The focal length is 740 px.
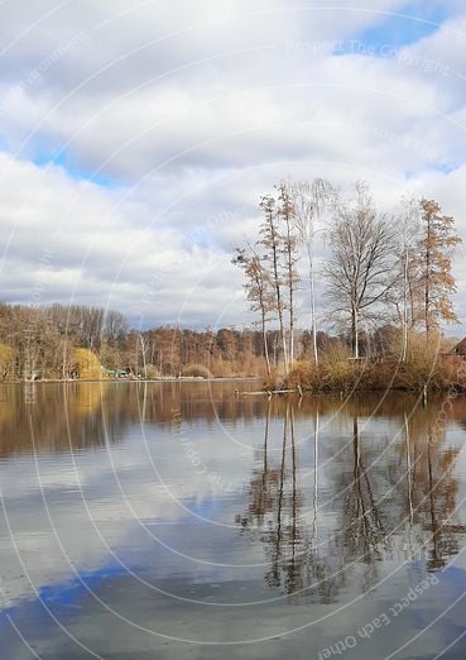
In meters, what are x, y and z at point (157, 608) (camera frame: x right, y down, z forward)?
(-0.83, 3.05, 8.02)

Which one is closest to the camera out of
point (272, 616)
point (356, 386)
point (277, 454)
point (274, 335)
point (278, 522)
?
point (272, 616)

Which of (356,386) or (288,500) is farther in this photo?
(356,386)

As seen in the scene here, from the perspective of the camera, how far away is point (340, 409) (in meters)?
38.2

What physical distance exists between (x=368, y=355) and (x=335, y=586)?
45961mm

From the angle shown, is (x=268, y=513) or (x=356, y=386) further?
(x=356, y=386)

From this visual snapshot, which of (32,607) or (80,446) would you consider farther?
(80,446)

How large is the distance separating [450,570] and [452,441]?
1402cm

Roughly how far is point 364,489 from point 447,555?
4694 millimetres

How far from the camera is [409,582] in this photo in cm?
856

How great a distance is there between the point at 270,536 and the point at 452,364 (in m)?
42.2

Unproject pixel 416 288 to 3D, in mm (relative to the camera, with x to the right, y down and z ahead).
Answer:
(13071, -2914, 52782)

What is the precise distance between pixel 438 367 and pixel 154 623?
44558 mm

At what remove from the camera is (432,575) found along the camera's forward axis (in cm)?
879

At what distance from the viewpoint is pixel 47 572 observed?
9634 mm

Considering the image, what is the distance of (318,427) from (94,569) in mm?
19067

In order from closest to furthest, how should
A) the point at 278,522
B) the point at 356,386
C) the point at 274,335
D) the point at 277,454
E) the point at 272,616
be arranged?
the point at 272,616, the point at 278,522, the point at 277,454, the point at 356,386, the point at 274,335

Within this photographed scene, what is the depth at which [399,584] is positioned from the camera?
8479mm

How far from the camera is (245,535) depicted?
11.1m

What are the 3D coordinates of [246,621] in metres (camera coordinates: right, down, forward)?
(0.14, 3.00, 7.47)

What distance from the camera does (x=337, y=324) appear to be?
5506 centimetres

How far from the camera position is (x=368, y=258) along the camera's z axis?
179 feet

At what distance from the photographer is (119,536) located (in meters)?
11.3
